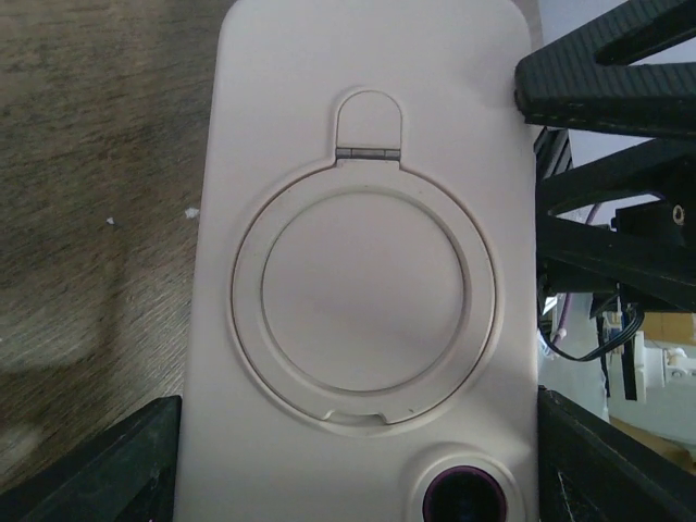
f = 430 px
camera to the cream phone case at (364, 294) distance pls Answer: About 9.1 centimeters
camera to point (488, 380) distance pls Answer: About 8.7 centimeters
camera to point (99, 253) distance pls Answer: About 10.1 centimeters
